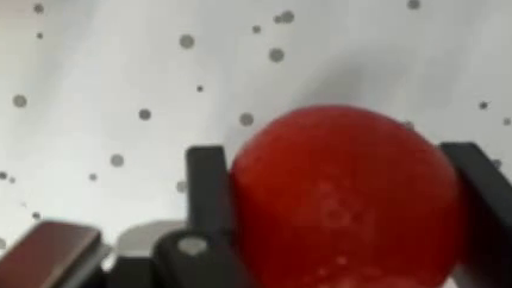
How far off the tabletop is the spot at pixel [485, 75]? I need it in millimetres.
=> 0 millimeters
